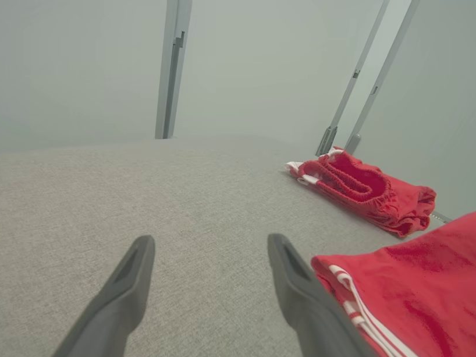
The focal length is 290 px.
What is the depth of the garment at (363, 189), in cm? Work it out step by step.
Real span ~ 16.8 cm
Edge pixels: (303, 163), (429, 218)
Apparent span = sqrt((429 - 303)**2 + (218 - 163)**2) = 137 px
Depth = focal length * real span / apparent span = 290 * 16.8 / 137 = 35.6 cm
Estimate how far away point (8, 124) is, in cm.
52.6
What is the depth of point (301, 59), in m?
0.961
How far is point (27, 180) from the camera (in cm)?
26.5
